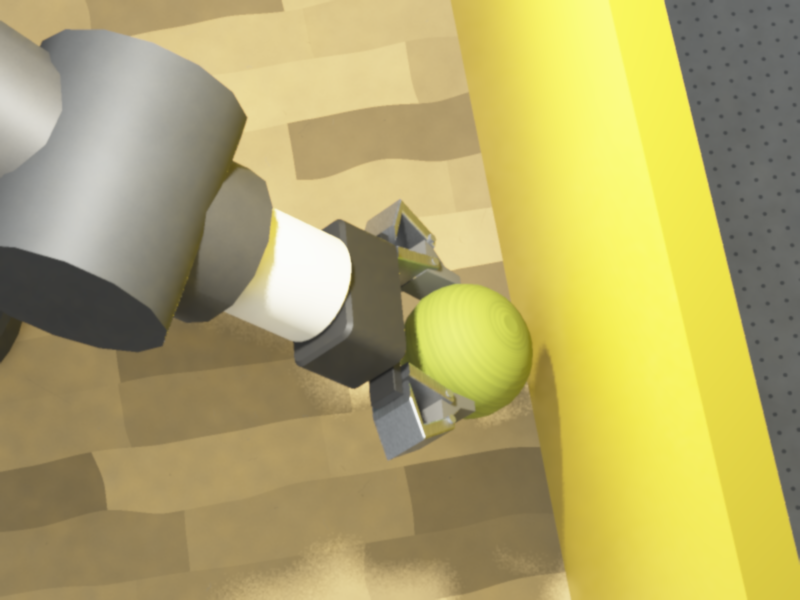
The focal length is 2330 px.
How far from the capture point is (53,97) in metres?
1.043

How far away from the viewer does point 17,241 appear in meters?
1.014

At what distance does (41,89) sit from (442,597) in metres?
0.447

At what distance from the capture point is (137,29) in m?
1.498

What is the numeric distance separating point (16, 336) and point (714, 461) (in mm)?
703

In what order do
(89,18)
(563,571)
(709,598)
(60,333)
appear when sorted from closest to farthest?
(709,598), (60,333), (563,571), (89,18)

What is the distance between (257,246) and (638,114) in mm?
288

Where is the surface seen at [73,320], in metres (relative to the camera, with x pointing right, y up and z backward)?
(-0.151, -0.009, -1.078)

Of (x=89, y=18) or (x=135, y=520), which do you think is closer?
(x=135, y=520)

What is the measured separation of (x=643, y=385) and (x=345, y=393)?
1.592 feet

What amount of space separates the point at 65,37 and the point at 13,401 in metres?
0.391

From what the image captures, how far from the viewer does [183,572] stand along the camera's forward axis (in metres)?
1.358

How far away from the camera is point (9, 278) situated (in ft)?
3.454

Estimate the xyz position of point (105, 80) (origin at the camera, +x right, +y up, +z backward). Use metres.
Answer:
(-0.132, 0.098, -1.044)

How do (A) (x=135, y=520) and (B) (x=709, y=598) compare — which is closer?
(B) (x=709, y=598)

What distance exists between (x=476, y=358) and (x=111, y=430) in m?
0.301

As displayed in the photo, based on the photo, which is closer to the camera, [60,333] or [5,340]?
[60,333]

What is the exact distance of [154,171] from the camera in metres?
1.037

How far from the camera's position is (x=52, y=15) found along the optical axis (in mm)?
1503

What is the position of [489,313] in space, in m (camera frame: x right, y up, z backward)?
(0.046, -0.007, -1.194)

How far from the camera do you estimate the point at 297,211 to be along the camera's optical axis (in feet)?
4.746

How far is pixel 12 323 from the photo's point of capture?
139.5 centimetres

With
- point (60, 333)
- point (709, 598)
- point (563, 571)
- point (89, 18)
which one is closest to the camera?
point (709, 598)
